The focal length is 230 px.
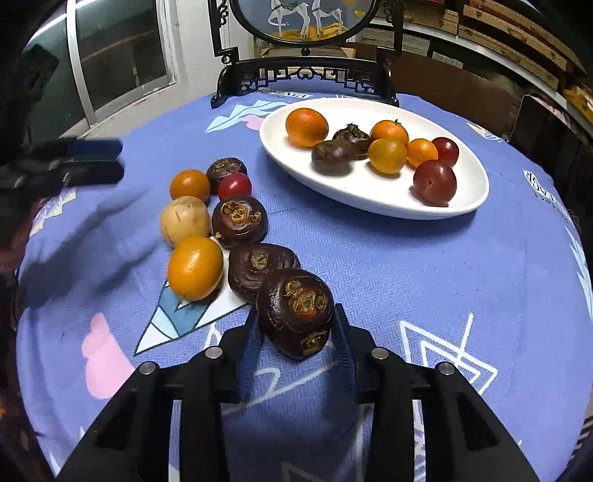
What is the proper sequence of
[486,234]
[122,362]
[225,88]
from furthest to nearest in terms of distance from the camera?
[225,88], [486,234], [122,362]

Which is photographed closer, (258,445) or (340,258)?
(258,445)

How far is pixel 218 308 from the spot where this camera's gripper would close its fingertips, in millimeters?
51

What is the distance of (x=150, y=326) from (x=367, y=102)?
14.78 inches

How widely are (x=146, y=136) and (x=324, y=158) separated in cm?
37.3

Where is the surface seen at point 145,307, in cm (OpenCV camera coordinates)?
(-10.7, 3.9, 13.1)

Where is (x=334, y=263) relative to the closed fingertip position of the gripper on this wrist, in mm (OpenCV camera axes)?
(23, -29, 22)

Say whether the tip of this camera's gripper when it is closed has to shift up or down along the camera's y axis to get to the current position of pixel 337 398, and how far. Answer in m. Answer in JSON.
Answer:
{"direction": "down", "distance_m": 0.039}

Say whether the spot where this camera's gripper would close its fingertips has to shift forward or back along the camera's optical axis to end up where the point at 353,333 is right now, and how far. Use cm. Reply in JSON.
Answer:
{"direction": "back", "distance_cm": 3.6}

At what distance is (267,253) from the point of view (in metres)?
0.133

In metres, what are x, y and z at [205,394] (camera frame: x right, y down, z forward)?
(-0.028, 0.043, 0.056)

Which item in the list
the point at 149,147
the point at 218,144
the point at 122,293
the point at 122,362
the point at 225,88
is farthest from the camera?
the point at 225,88

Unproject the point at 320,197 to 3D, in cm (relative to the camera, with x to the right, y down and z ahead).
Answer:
(1.9, -4.7, 19.1)

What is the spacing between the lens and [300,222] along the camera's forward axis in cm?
17.4

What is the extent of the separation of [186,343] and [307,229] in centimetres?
11.6

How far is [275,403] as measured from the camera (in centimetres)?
9.9

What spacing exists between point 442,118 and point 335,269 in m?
0.470

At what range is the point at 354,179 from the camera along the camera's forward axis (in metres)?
0.195

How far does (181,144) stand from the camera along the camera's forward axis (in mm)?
283

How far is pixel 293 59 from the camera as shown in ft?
1.168

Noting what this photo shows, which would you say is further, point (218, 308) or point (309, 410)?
point (218, 308)

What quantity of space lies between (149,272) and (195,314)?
0.058 metres

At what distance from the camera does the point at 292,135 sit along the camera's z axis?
21.3cm

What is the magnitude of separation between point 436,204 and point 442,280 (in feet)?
0.222

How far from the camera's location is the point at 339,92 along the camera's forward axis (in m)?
0.412

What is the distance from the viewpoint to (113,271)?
0.149 metres

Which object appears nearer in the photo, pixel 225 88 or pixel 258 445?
pixel 258 445
